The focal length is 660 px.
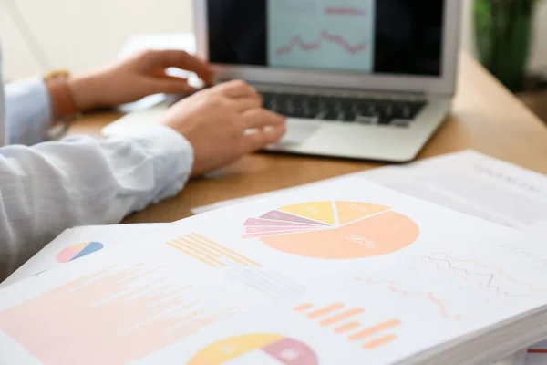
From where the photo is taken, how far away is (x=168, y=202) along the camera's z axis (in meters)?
0.67

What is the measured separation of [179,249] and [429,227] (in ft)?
0.58

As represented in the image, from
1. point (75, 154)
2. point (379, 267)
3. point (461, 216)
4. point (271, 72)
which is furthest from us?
point (271, 72)

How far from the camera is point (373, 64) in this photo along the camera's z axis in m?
0.93

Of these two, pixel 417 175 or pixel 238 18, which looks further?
pixel 238 18

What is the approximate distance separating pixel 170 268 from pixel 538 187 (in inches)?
15.4

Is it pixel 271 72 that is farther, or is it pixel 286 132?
pixel 271 72

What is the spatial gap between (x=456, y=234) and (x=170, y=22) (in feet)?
5.62

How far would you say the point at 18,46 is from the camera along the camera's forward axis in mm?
1984

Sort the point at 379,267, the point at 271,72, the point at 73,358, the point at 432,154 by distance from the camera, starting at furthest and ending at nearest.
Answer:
the point at 271,72 → the point at 432,154 → the point at 379,267 → the point at 73,358

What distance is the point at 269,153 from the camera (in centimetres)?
79

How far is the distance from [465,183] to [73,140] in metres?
0.39

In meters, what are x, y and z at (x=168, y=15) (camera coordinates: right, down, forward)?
(-0.32, -0.51, 2.01)

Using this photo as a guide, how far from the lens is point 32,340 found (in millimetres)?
353

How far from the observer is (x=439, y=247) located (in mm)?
433

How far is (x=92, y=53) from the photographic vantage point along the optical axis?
2025 mm

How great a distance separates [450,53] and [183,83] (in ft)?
1.26

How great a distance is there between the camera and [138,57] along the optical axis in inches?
38.5

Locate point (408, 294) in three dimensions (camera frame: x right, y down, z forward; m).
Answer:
(0.08, 0.06, 0.38)

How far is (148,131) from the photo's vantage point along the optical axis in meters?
0.70

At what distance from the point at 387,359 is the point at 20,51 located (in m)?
1.92

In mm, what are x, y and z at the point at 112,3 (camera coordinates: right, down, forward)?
(-485, -540, 1988)

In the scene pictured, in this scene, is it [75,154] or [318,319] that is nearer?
[318,319]
